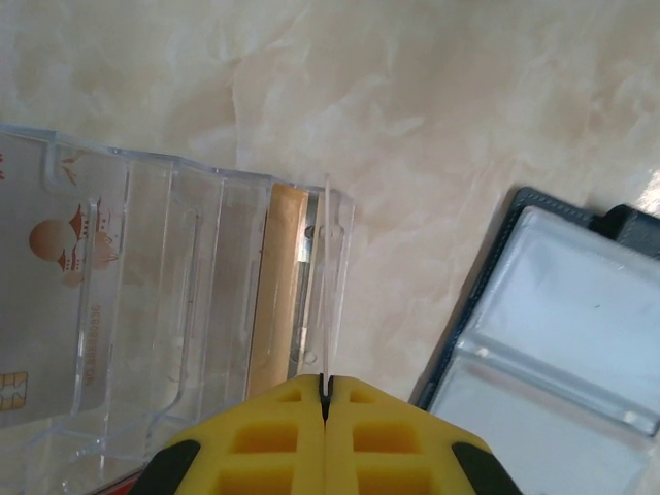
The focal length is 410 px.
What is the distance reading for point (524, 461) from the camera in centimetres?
18.4

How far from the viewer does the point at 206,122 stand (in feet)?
0.656

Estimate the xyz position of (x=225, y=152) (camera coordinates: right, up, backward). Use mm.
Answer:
(-48, 49, -200)

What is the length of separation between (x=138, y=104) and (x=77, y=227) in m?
0.103

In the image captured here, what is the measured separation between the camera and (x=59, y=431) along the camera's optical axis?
0.416 feet

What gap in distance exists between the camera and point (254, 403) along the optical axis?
76mm

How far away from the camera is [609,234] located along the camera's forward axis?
0.574ft

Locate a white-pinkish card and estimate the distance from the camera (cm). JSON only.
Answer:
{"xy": [52, 309], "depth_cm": 12.3}

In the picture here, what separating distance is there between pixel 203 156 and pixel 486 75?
14.0 centimetres

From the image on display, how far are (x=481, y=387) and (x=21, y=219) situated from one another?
186 mm

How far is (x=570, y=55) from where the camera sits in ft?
0.602

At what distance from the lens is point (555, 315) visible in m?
0.179

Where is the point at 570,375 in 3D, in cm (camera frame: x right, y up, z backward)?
(11.1, -5.6, -18.1)

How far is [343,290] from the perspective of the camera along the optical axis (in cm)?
19.8

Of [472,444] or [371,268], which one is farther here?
[371,268]

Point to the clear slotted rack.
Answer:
(175, 278)

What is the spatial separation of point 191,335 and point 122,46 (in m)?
0.153

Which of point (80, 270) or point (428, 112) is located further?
point (428, 112)

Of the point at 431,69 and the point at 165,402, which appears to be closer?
the point at 165,402
